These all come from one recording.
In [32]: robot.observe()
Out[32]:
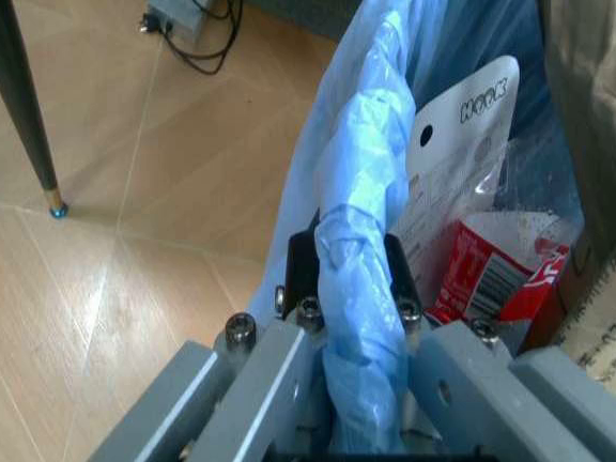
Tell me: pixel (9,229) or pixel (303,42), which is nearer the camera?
Pixel (9,229).
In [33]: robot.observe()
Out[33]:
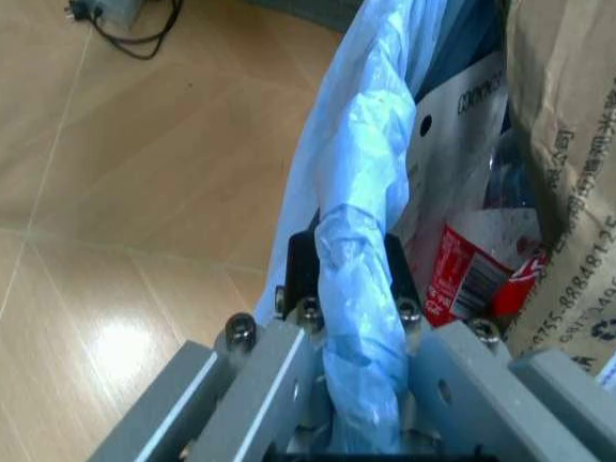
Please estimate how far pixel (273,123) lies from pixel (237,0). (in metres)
0.33 m.
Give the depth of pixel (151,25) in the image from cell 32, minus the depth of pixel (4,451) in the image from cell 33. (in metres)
0.33 m.
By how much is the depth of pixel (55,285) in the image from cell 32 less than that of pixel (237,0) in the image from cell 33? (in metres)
0.25 m.
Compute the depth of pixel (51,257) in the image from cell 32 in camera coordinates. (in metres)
0.79 m.
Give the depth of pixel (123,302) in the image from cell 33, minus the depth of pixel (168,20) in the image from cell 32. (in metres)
-0.23 m.
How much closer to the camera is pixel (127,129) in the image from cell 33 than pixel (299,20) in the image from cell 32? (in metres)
0.27 m.
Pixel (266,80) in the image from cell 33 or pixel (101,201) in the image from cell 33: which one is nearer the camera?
Pixel (101,201) in the image from cell 33.
